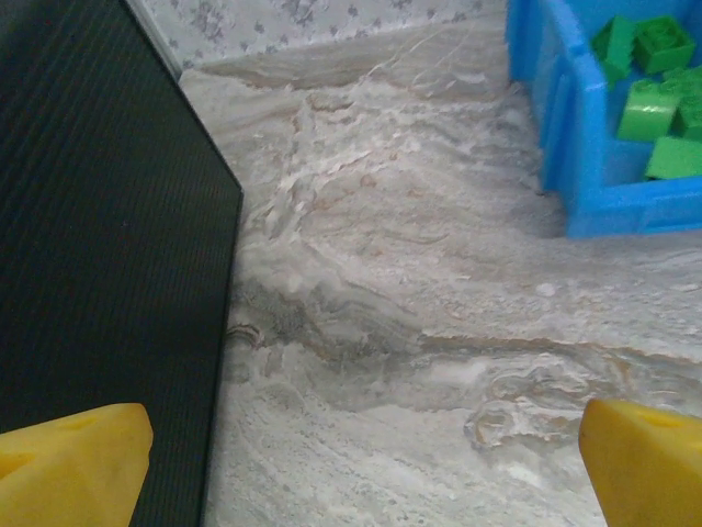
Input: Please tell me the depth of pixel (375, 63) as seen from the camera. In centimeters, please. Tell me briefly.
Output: Pixel (375, 63) lies at roughly 45.7 cm from the camera.
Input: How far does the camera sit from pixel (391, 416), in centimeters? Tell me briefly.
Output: The z-distance from the camera to pixel (391, 416) is 26.0 cm.
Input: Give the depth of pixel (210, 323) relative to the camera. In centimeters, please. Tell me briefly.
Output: Pixel (210, 323) lies at roughly 28.2 cm from the camera.
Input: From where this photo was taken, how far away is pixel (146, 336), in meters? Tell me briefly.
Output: Seen from the camera, pixel (146, 336) lies at a depth of 0.213 m.
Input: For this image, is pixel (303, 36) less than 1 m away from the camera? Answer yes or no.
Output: yes
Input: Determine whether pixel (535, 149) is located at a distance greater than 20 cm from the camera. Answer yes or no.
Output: yes
